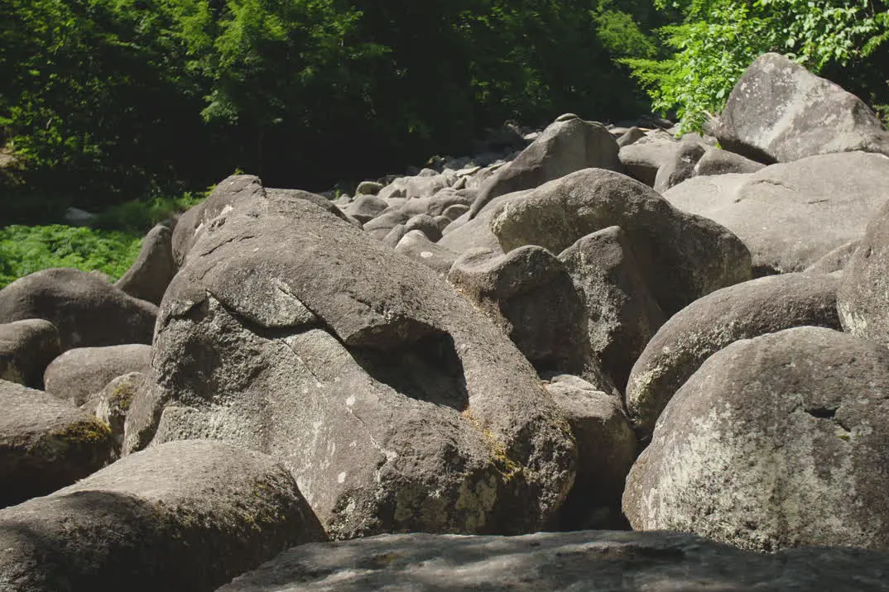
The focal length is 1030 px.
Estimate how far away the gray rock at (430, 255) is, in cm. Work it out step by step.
Edges: (402, 236), (451, 266)
Actual size: about 33.2 cm
Size in the image = sqrt((451 - 402)^2 + (266 - 236)^2) = 57 px
Depth = focal length * actual size / size in the image = 1030 * 33.2 / 57 = 599.9 cm
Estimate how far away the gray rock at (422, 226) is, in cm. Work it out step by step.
Edges: (405, 222), (442, 235)
Actual size: about 31.9 cm
Size in the image = sqrt((442 - 405)^2 + (235 - 222)^2) = 39 px
Depth = focal length * actual size / size in the image = 1030 * 31.9 / 39 = 842.5 cm
